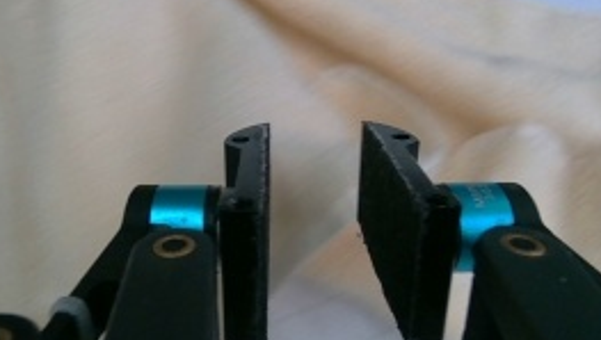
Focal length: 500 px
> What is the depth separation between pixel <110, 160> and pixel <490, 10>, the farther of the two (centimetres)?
12.1
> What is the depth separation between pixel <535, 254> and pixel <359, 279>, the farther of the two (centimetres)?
12.9
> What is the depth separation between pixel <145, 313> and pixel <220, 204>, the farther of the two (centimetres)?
2.2
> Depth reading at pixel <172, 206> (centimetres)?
7.9
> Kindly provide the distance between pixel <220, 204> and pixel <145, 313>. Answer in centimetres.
2.5
